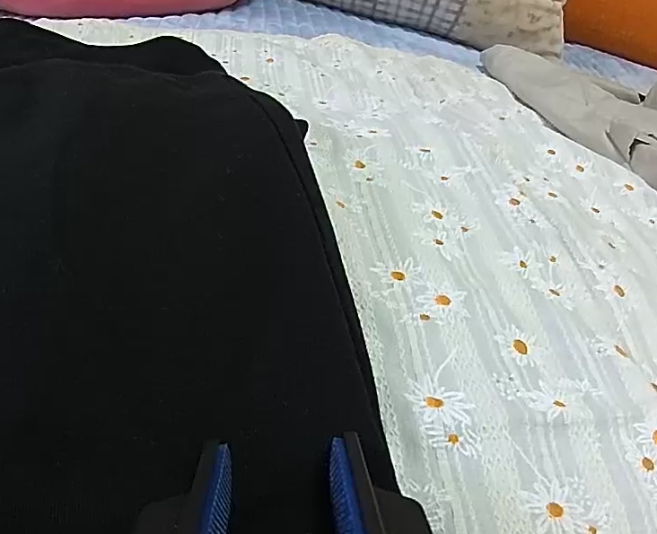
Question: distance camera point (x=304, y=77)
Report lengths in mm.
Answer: 372 millimeters

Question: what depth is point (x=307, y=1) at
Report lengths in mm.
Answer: 639 millimeters

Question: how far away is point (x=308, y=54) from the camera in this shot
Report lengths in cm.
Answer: 42.5 centimeters

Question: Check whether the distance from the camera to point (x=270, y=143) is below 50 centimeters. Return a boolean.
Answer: true

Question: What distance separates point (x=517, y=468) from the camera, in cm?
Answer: 13.3 centimeters

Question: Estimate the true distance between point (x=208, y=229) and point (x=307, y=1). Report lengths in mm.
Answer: 569 millimeters

